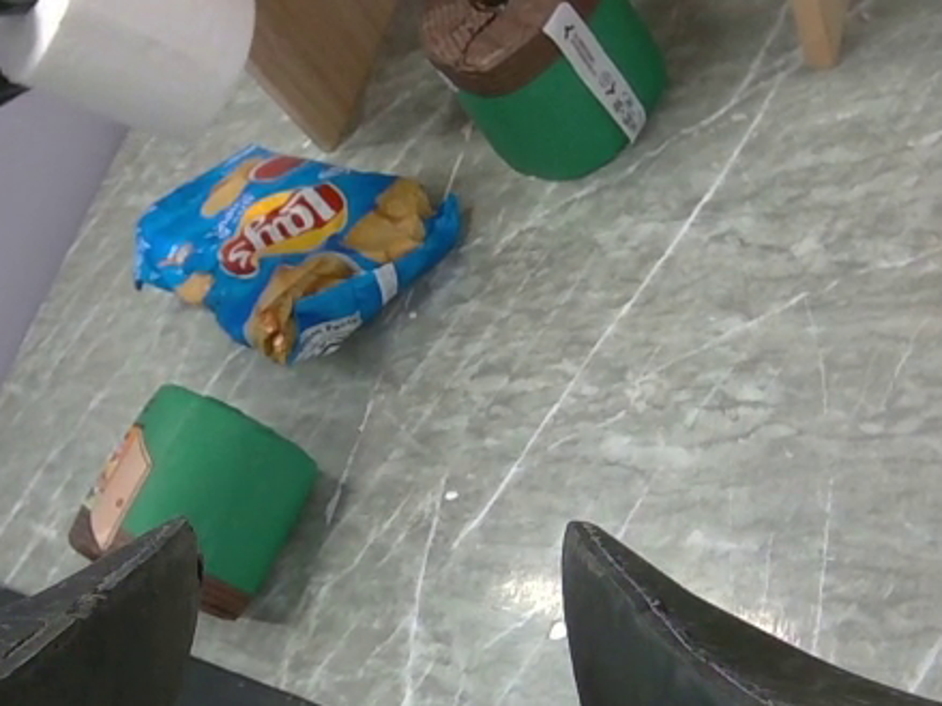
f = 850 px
Query: how much distance between gripper fingers and the white roll at column 136, row 33
Result: 40.0 centimeters.
Query: Advance the TCP 20 centimeters along its approach direction: would it remain short of the green roll at column 550, row 56? Yes or no?
Result: Yes.
